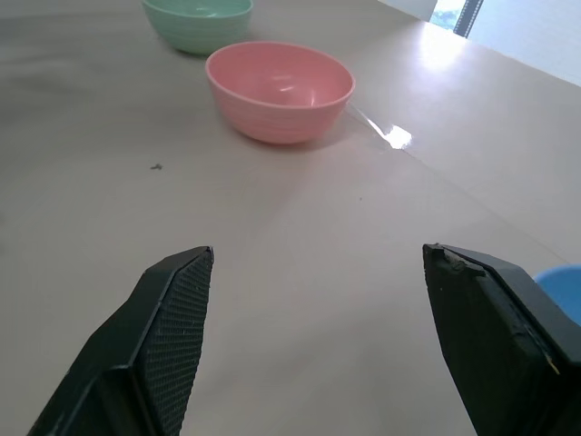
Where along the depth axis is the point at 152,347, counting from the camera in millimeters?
61 millimeters
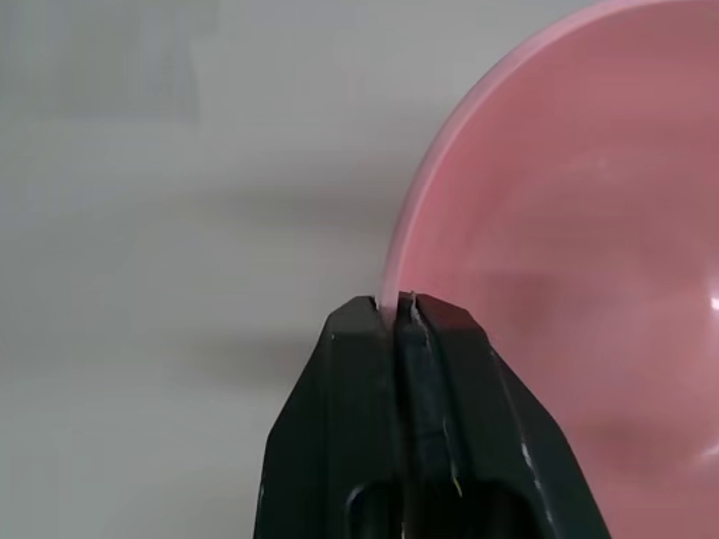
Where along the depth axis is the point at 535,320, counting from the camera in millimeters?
140 millimeters
